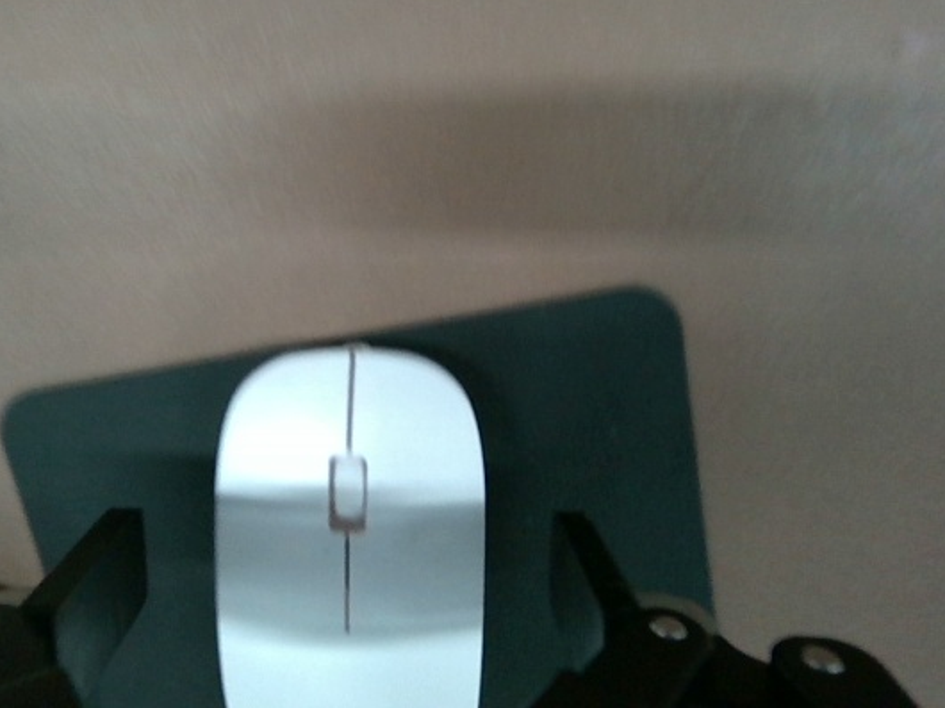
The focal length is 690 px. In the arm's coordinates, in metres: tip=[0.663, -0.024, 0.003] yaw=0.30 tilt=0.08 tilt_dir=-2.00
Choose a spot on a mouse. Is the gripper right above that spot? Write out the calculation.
Mouse: at (352, 457)
Going straight down, the gripper lands at: (347, 548)
Gap right in the image ≈ 0.003 m
Gap up in the image ≈ 0.029 m
Image right, in the arm's axes = (cos(yaw), sin(yaw)) = (cos(0.30), sin(0.30)) = (0.955, 0.296)
Image up, in the arm's axes = (-sin(yaw), cos(yaw)) = (-0.296, 0.955)
Move = gap right · image right + gap up · image up = 0.003 · (0.955, 0.296) + 0.029 · (-0.296, 0.955) = (-0.006, 0.029) m
New position = tip + move = (0.663, -0.024) + (-0.006, 0.029) = (0.657, 0.005) m
Distance to move = √((-0.006)² + 0.029²) = 0.030 m
Lined up (within 0.02 m)? 0.030 ≥ 0.02, so no
